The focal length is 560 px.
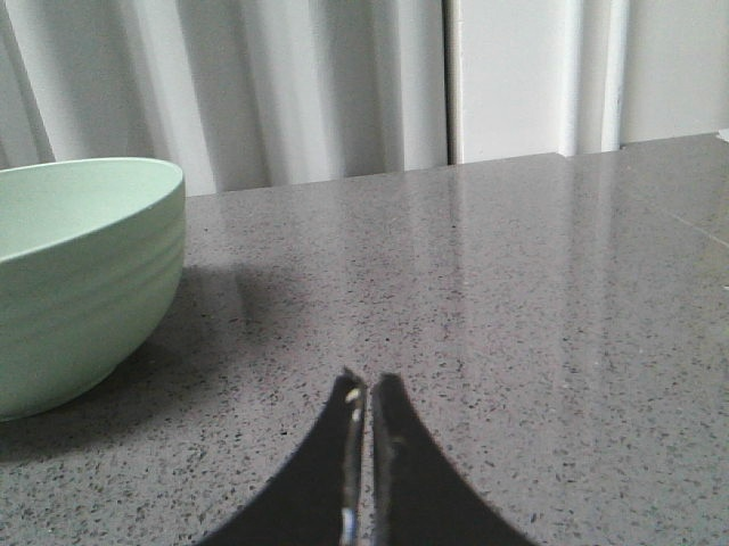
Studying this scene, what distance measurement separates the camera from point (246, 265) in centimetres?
42.6

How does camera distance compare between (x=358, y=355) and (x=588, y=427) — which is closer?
(x=588, y=427)

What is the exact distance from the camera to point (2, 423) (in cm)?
27.2

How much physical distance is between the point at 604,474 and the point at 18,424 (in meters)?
0.262

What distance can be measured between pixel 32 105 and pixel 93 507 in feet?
1.753

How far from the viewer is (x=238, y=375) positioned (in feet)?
0.951

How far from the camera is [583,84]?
0.594 metres

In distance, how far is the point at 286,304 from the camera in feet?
1.178

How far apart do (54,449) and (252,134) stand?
0.454 m

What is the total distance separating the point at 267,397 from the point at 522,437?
0.119m

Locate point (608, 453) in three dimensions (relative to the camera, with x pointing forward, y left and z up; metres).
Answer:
(0.216, -0.092, -0.074)

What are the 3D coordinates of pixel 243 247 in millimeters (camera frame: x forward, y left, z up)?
(464, 105, 12)

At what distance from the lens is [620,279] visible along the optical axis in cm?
34.6

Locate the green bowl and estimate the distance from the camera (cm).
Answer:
(81, 273), 22.3 cm

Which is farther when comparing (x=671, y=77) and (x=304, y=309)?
(x=671, y=77)

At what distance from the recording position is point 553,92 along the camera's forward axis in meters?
0.612

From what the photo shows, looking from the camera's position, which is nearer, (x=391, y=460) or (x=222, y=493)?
(x=391, y=460)

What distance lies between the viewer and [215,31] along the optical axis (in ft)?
1.920
